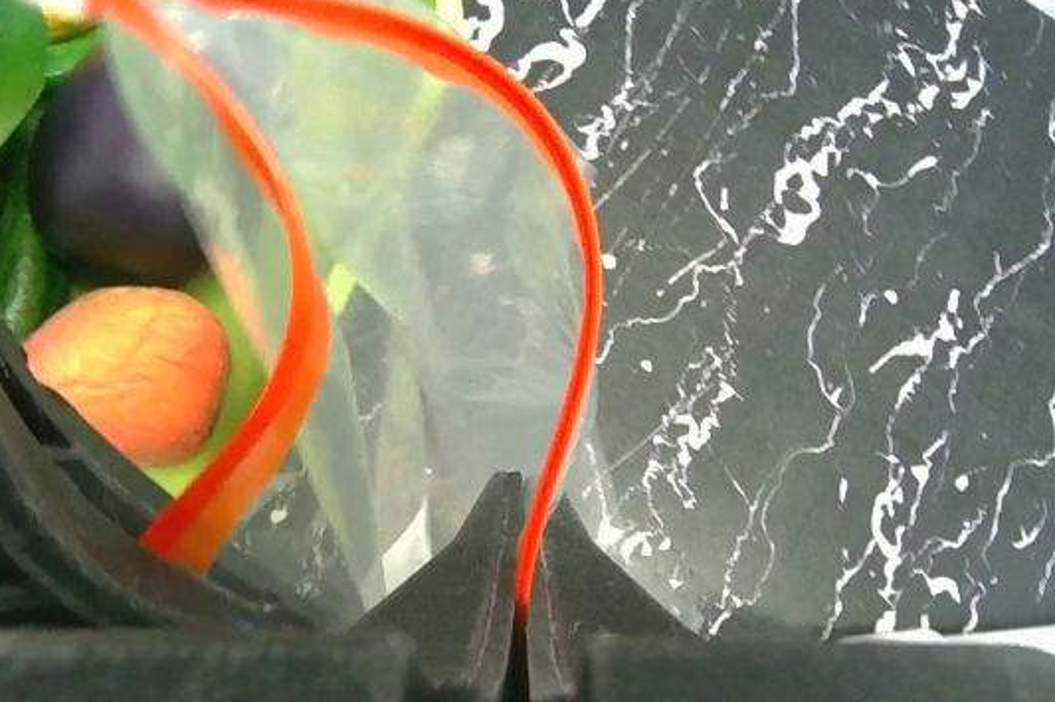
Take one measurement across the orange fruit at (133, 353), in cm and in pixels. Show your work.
True span ≈ 6.0 cm
Edges: (72, 300), (214, 423)
Apparent span = √((214 - 72)² + (423 - 300)²) = 188 px
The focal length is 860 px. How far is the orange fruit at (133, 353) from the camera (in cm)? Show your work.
Distance from the camera = focal length · true span / apparent span = 860 · 6.0 / 188 = 27.4 cm
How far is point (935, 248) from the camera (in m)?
0.409
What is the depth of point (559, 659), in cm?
7.3
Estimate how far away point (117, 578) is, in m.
0.080
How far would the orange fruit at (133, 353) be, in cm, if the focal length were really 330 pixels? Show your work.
Distance from the camera = focal length · true span / apparent span = 330 · 6.0 / 188 = 10.5 cm
